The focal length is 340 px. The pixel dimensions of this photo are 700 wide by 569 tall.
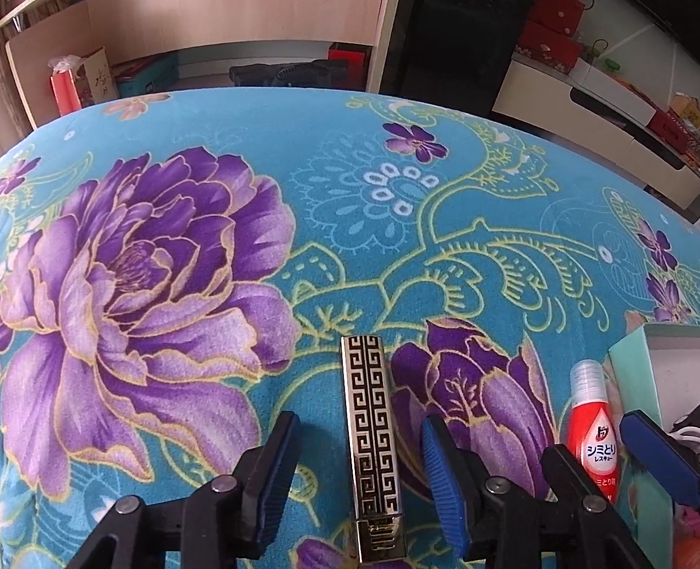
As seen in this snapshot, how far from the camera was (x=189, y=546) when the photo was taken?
0.155 ft

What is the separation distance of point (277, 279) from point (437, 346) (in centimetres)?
7.7

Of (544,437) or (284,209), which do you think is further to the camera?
(284,209)

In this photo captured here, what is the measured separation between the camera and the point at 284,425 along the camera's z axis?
10.3 cm

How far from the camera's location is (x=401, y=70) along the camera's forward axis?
0.981m

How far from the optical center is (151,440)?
103 mm

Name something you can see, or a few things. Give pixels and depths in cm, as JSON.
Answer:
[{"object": "gold patterned case", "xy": [372, 440], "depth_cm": 10.0}]

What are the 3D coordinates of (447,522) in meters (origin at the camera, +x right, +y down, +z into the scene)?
(0.026, 0.062, 0.070)

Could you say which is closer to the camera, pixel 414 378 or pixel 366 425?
pixel 366 425

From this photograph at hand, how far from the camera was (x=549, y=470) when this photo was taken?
0.322 feet

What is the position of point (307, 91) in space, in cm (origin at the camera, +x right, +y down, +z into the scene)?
(-3.7, -16.7, 25.4)

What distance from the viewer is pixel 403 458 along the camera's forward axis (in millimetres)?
113

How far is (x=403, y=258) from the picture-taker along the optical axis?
163 millimetres

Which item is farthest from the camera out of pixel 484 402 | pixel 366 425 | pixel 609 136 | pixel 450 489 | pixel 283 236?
pixel 609 136

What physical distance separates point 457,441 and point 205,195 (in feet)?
0.589

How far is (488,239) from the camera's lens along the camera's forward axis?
0.178m

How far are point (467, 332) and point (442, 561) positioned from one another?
100 millimetres

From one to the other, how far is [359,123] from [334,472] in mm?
219
